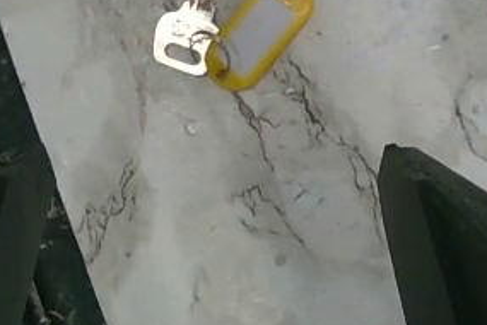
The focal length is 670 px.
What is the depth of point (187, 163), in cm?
24.6
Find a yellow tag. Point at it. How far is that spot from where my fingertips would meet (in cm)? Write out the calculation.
Where the fingertips would meet: pixel (209, 164), depth ~ 14.9 cm
Yellow tag: pixel (277, 7), depth ~ 24.1 cm
Ahead = object depth - fingertip depth = 24.1 - 14.9 = 9.2 cm
Right of the fingertips ~ 2.1 cm
Down from the fingertips ~ -4.4 cm
Straight-line distance = sqrt(ahead**2 + right**2 + down**2) = sqrt(9.2**2 + 2.1**2 + (-4.4)**2) = 10.4 cm
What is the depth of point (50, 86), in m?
0.257
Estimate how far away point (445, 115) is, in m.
0.230
